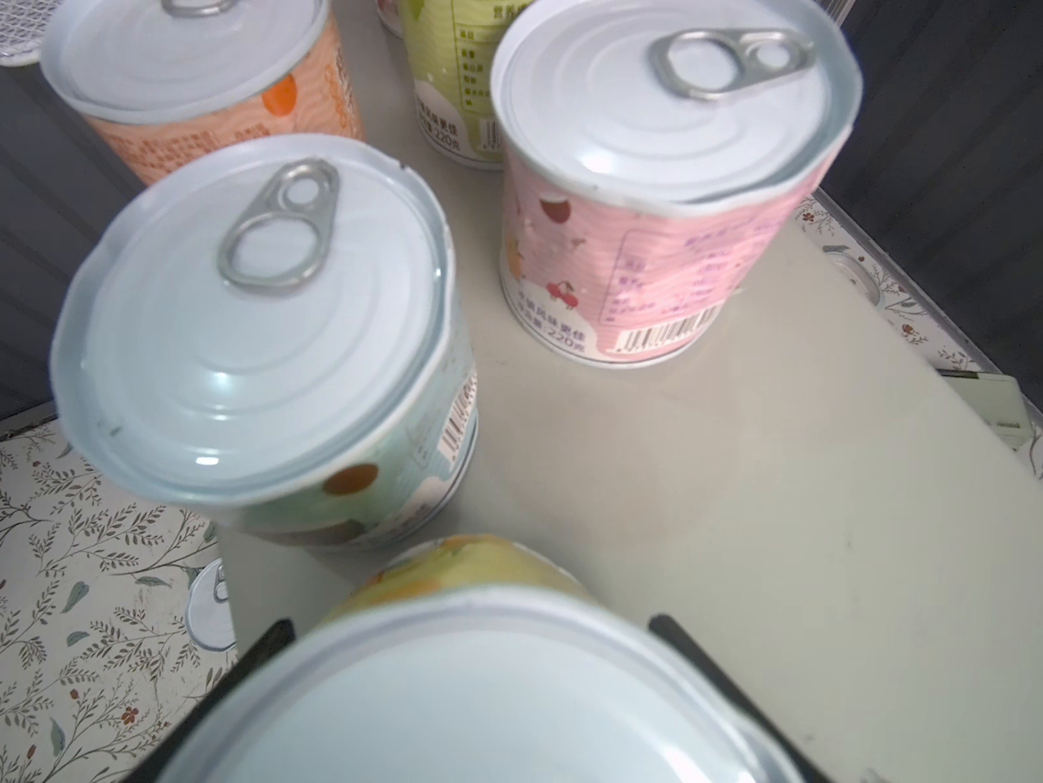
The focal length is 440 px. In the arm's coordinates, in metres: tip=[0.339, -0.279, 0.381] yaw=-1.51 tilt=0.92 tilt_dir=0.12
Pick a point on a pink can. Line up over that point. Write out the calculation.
Pink can: at (656, 203)
Going straight down, the gripper lands at: (472, 641)
Offset right in the image ≈ 0.039 m
Offset up in the image ≈ 0.070 m
Image right, in the arm's axes = (cos(yaw), sin(yaw)) = (cos(-1.51), sin(-1.51)) = (0.061, -0.998)
Image up, in the arm's axes = (-sin(yaw), cos(yaw)) = (0.998, 0.061)
Move = offset right × image right + offset up × image up = 0.039 × (0.061, -0.998) + 0.070 × (0.998, 0.061) = (0.072, -0.035) m
Target = tip + move = (0.339, -0.279) + (0.072, -0.035) = (0.411, -0.314) m
Distance to move = √(0.072² + (-0.035)²) = 0.080 m
Already lined up (within 0.02 m)? 0.080 ≥ 0.02, so no
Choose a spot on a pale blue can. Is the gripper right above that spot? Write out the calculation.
Pale blue can: at (256, 325)
Going straight down, the gripper lands at: (472, 641)
Offset right in the image ≈ -0.035 m
Offset up in the image ≈ 0.050 m
Image right, in the arm's axes = (cos(yaw), sin(yaw)) = (cos(-1.51), sin(-1.51)) = (0.061, -0.998)
Image up, in the arm's axes = (-sin(yaw), cos(yaw)) = (0.998, 0.061)
Move = offset right × image right + offset up × image up = -0.035 × (0.061, -0.998) + 0.050 × (0.998, 0.061) = (0.048, 0.038) m
Target = tip + move = (0.339, -0.279) + (0.048, 0.038) = (0.387, -0.241) m
Distance to move = √(0.048² + 0.038²) = 0.061 m
Lined up (within 0.02 m)? 0.061 ≥ 0.02, so no
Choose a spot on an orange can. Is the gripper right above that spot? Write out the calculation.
Orange can: at (195, 67)
Going straight down, the gripper lands at: (472, 641)
Offset right in the image ≈ -0.065 m
Offset up in the image ≈ 0.122 m
Image right, in the arm's axes = (cos(yaw), sin(yaw)) = (cos(-1.51), sin(-1.51)) = (0.061, -0.998)
Image up, in the arm's axes = (-sin(yaw), cos(yaw)) = (0.998, 0.061)
Move = offset right × image right + offset up × image up = -0.065 × (0.061, -0.998) + 0.122 × (0.998, 0.061) = (0.118, 0.072) m
Target = tip + move = (0.339, -0.279) + (0.118, 0.072) = (0.457, -0.207) m
Distance to move = √(0.118² + 0.072²) = 0.138 m
Lined up (within 0.02 m)? 0.138 ≥ 0.02, so no
